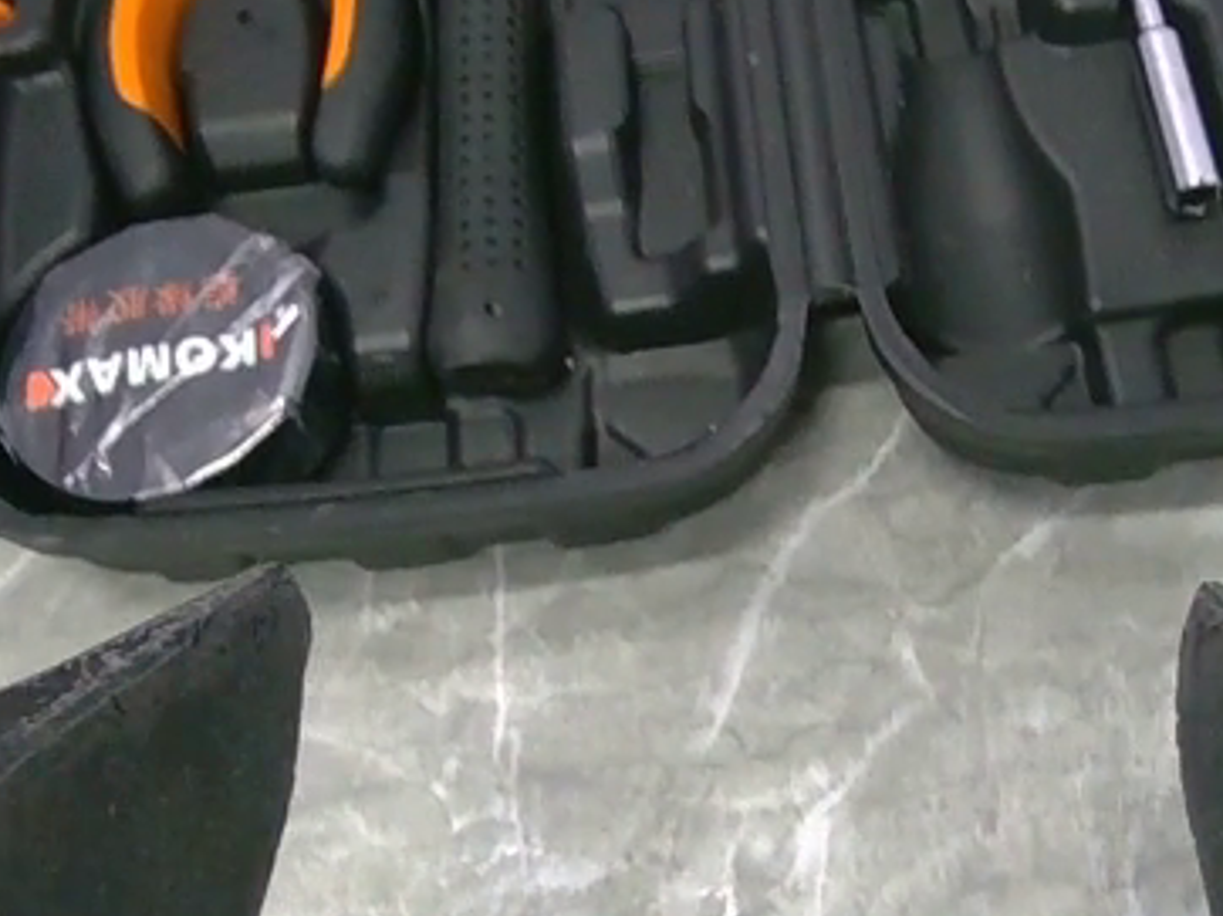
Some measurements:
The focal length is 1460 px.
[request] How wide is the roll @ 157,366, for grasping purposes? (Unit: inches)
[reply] Side to side, the width of the roll @ 157,366 is about 2.2in.
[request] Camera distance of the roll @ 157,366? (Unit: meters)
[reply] The roll @ 157,366 appears at a camera distance of 0.237m.
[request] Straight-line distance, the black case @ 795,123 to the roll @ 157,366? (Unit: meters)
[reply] A string stretched from the black case @ 795,123 to the roll @ 157,366 would measure 0.113m.
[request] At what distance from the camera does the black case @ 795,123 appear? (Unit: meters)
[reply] The depth of the black case @ 795,123 is 0.252m.
